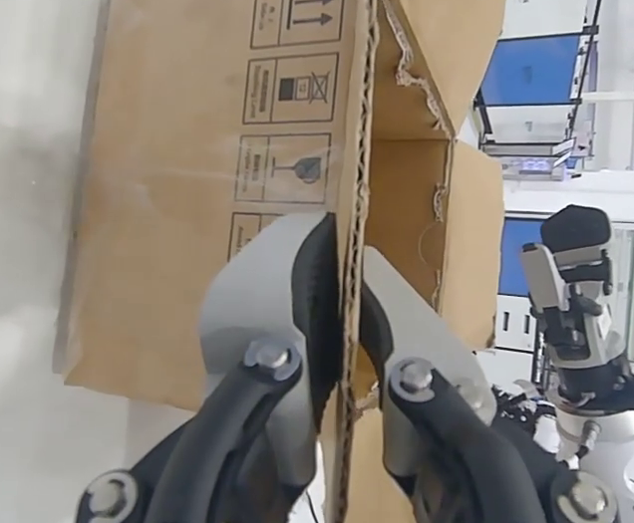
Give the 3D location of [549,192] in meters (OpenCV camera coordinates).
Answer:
(3.186, -0.945, 6.312)

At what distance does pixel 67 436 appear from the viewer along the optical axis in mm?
294

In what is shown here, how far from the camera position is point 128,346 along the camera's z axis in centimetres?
25.4

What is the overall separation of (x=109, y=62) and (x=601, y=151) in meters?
7.141

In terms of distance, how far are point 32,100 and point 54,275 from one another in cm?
9.6

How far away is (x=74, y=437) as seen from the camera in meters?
0.299

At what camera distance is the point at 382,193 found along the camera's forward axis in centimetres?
50.5

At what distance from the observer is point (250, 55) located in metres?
0.228

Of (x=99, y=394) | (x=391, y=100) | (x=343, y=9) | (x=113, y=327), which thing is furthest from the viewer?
(x=391, y=100)

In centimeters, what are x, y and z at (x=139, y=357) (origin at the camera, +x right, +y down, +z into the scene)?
(-9.1, 4.9, 24.9)

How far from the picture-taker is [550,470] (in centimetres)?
7.4

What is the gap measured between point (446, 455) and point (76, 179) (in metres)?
0.273

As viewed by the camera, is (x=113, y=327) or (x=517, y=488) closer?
(x=517, y=488)

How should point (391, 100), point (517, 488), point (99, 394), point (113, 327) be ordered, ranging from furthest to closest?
point (391, 100) > point (99, 394) > point (113, 327) > point (517, 488)

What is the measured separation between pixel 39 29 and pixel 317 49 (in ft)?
0.519

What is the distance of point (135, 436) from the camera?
1.128ft

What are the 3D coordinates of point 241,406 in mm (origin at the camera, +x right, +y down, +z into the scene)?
(-12, 24, 80)

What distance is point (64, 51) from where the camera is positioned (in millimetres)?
269

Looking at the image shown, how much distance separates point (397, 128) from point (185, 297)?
30.4 cm

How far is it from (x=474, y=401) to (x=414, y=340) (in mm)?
17

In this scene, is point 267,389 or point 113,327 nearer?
point 267,389

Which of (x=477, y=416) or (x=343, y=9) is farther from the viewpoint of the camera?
(x=343, y=9)

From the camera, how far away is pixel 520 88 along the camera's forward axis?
179.49 inches
